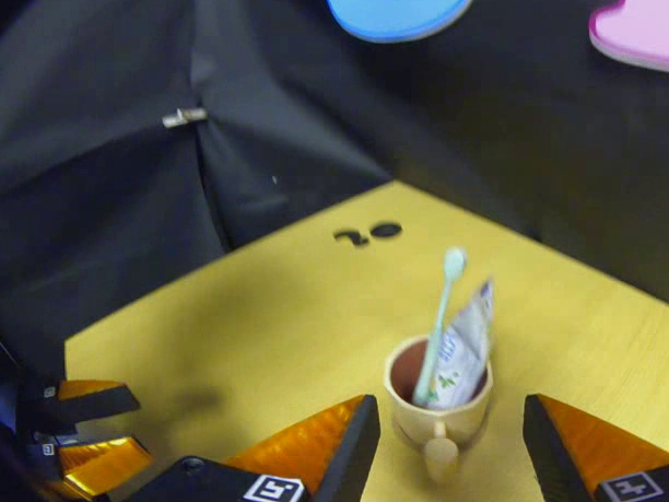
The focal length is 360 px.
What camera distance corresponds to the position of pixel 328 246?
605mm

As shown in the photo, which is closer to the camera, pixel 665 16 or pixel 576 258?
pixel 665 16

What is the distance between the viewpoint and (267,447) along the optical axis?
0.338 feet

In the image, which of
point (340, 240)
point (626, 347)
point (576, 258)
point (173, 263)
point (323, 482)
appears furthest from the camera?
point (173, 263)

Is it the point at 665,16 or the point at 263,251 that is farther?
the point at 263,251

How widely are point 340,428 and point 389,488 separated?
20.2 centimetres

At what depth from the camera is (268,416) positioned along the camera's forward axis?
343 mm

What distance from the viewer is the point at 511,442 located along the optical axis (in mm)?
239

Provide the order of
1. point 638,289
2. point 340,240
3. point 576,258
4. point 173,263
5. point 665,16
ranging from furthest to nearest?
point 173,263, point 340,240, point 576,258, point 638,289, point 665,16

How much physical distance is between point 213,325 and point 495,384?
40.8 centimetres

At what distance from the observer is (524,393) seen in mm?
277

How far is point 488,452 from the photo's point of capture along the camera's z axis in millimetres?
240

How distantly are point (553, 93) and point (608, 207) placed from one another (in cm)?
15.8

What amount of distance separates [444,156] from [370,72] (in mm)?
193

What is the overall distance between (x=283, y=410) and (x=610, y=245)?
0.44 metres

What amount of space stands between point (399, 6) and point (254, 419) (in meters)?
0.56

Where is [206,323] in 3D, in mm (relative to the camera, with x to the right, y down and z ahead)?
(-211, 125, 524)

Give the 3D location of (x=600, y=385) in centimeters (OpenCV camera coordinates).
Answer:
(24.7, 15.8, 24.6)

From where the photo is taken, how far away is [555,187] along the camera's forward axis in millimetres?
347

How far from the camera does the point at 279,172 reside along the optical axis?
0.85 meters

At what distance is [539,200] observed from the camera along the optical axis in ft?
1.27

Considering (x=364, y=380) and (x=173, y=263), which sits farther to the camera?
(x=173, y=263)

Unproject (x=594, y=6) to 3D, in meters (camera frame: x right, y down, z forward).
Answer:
(0.187, -0.238, 0.160)
